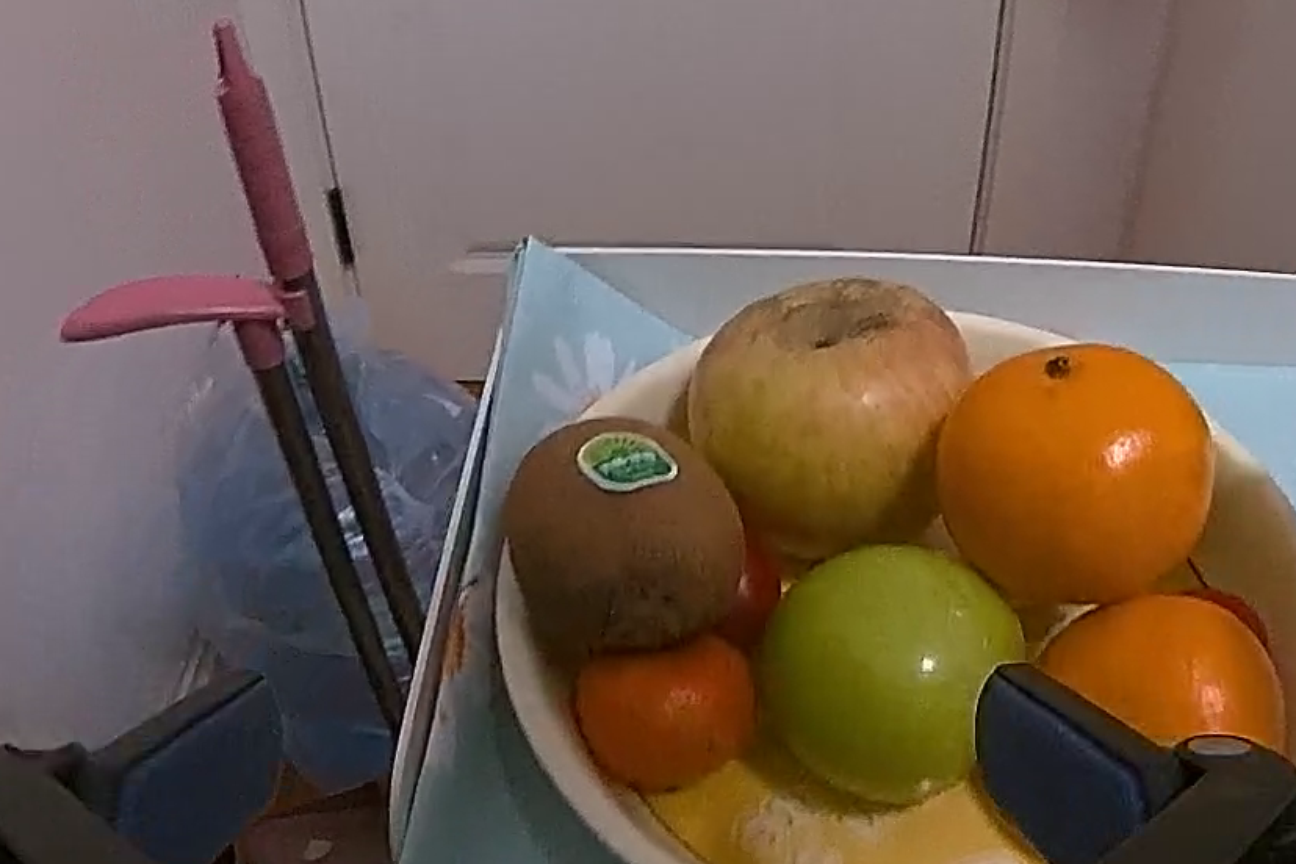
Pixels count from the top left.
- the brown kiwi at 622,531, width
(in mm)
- ~47 mm
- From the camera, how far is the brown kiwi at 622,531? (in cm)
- ~23.3 cm
